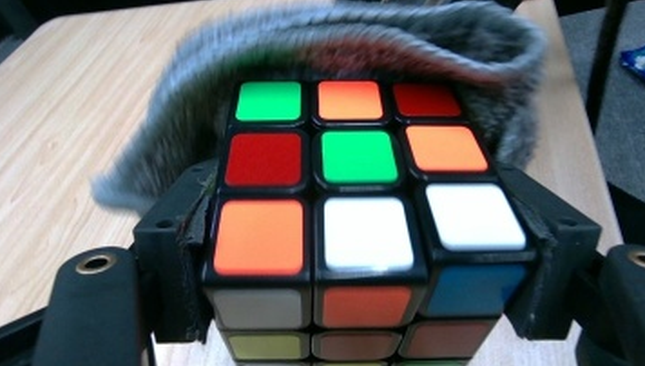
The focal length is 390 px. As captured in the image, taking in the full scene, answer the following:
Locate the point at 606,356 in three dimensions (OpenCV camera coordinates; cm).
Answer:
(4.9, 3.0, 6.6)

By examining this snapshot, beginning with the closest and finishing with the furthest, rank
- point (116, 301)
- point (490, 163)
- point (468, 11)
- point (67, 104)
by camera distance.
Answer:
1. point (116, 301)
2. point (490, 163)
3. point (468, 11)
4. point (67, 104)

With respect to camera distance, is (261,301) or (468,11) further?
(468,11)

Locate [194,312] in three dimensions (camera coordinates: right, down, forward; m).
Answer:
(-0.026, 0.026, 0.078)

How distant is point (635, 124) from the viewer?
107.6 centimetres

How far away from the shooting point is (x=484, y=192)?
82 millimetres

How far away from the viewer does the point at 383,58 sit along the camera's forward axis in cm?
10.3

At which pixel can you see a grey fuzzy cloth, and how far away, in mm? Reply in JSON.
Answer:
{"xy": [444, 33], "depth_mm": 114}

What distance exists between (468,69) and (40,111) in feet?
1.399

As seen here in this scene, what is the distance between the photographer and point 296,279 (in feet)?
0.229

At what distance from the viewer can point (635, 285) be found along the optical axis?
6.1 centimetres

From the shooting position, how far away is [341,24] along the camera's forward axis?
11.1cm

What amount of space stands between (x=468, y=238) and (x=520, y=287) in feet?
0.055

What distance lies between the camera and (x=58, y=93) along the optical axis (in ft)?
1.325

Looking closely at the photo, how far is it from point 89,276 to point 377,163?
0.197ft

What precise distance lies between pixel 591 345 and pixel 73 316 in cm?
8.8

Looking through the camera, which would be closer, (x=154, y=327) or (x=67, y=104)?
(x=154, y=327)

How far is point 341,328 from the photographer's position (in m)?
0.081
